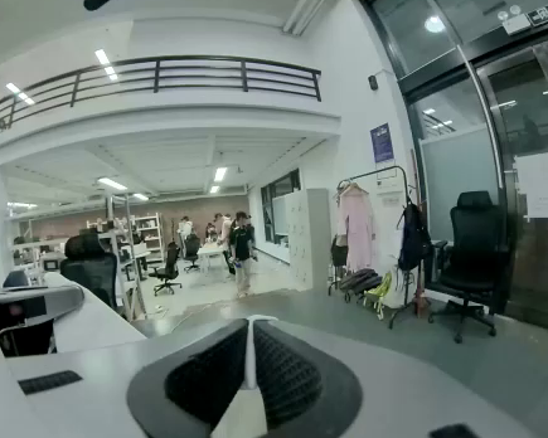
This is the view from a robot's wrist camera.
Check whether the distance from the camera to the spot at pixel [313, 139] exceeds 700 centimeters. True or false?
false

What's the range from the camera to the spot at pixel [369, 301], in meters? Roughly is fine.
Roughly 2.18 meters from the viewpoint.

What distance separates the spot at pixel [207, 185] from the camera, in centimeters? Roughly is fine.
About 529 centimeters from the camera.

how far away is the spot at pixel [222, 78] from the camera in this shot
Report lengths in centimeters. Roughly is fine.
252 centimeters from the camera.

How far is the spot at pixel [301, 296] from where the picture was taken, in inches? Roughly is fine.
It's roughly 116 inches from the lens.

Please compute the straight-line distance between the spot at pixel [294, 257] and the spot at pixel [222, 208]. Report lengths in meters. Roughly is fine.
Looks like 2.85 meters.

